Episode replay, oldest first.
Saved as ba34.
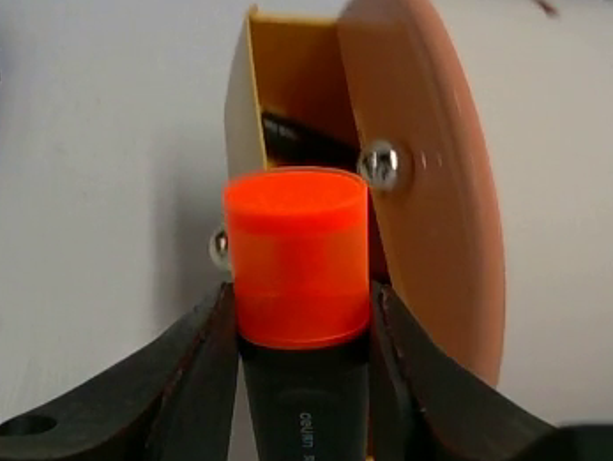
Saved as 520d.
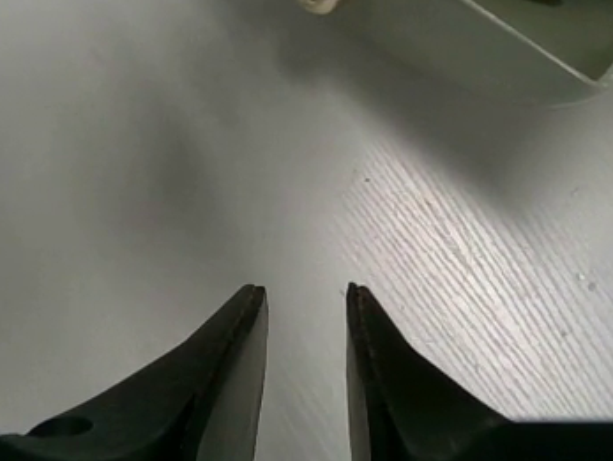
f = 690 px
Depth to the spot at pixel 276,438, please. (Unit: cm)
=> 27.4 cm.
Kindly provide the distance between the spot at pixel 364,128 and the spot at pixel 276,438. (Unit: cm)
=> 13.6 cm.
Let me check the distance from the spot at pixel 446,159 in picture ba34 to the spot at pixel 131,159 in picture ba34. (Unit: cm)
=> 29.5 cm.
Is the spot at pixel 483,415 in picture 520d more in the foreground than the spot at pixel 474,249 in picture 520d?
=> Yes.
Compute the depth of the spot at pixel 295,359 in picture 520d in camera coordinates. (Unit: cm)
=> 28.1 cm.
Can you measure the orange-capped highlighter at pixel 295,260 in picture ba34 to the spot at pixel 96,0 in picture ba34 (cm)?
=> 47.9 cm.
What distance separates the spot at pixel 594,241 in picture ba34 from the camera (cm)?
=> 23.1 cm.
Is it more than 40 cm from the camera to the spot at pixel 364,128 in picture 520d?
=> No.
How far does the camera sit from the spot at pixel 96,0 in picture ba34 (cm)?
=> 53.9 cm.
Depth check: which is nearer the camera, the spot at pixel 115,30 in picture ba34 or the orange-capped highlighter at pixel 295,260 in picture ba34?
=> The orange-capped highlighter at pixel 295,260 in picture ba34.
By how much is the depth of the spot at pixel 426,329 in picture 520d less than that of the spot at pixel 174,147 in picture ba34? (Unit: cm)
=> 21.7 cm.
